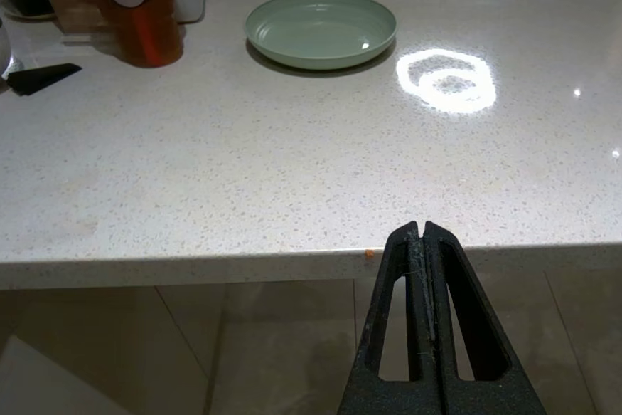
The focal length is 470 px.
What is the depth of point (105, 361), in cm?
65.0
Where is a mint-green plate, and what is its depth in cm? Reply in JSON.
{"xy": [315, 34], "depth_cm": 62.9}
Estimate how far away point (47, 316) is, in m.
0.533
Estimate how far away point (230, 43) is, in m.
0.619
